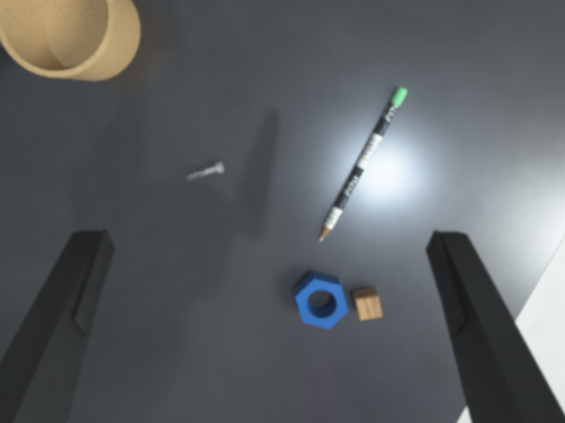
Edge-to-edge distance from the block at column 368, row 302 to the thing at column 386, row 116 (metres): 0.053
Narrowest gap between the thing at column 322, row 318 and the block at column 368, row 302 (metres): 0.008
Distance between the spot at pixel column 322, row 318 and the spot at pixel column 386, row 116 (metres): 0.173
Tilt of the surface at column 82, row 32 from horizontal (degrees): 0
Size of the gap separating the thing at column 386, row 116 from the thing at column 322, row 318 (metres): 0.027
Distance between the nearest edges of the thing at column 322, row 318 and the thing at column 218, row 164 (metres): 0.115
